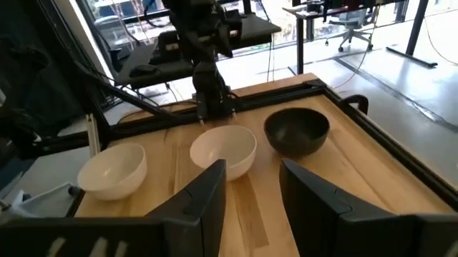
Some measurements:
As the crow flies, the white bowl at pixel (111,175) to the black bowl at pixel (296,126) is 19.1 inches.
The span of the black bowl at pixel (296,126) from edge to edge is 5.9 inches.
Seen from the camera, the white bowl at pixel (111,175) lies at a depth of 22.7 inches.
